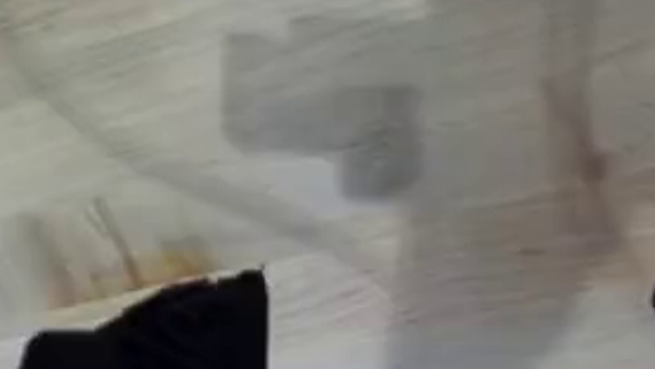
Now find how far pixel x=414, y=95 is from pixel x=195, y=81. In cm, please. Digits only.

8.7

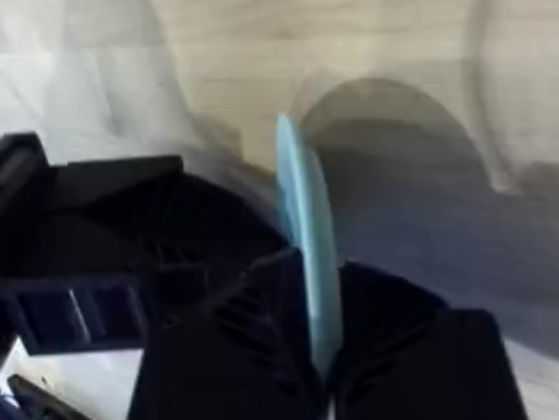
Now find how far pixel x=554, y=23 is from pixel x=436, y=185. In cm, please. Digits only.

6.5

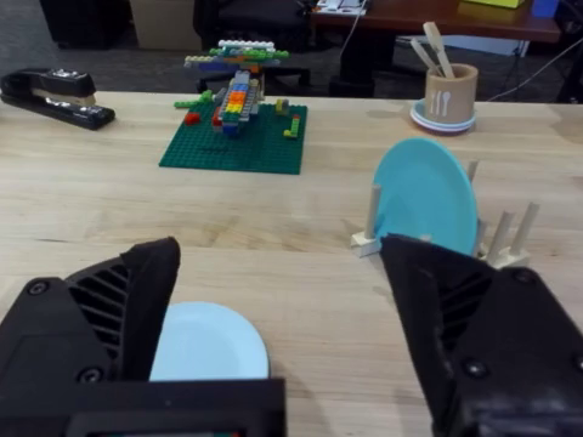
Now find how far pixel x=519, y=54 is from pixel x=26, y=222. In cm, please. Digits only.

309.2

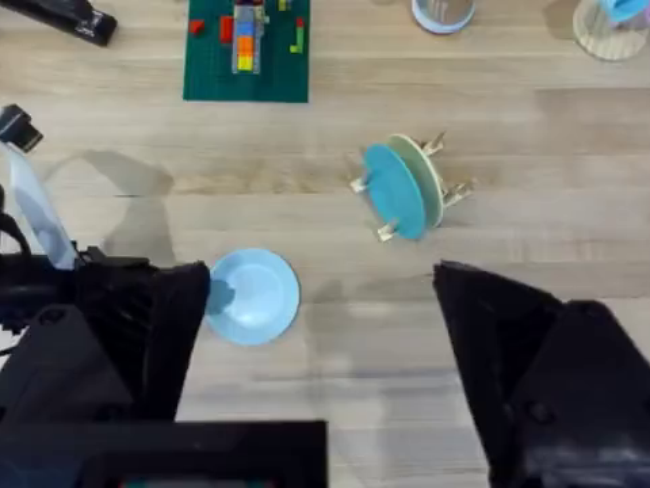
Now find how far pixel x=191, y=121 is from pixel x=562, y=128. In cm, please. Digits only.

47.5

